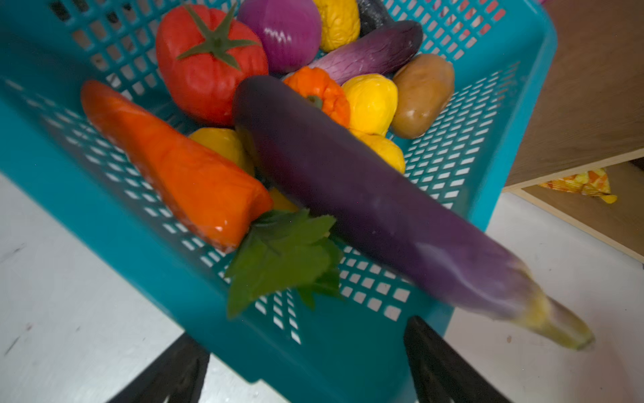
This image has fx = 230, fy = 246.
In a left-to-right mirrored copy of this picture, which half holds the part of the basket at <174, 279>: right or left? right
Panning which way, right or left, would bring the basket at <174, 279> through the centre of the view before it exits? left
